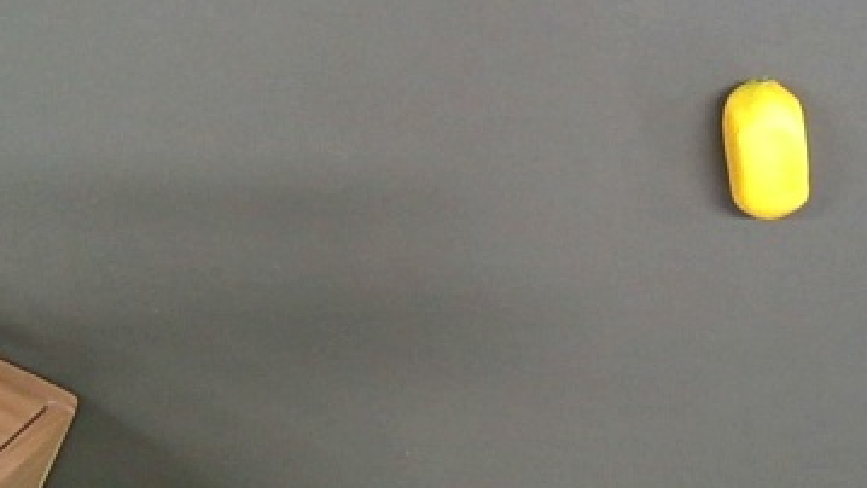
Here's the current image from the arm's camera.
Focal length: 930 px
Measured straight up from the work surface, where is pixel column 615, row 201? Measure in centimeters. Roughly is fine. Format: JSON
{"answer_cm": 0}
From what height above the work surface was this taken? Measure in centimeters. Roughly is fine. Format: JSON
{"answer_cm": 55}
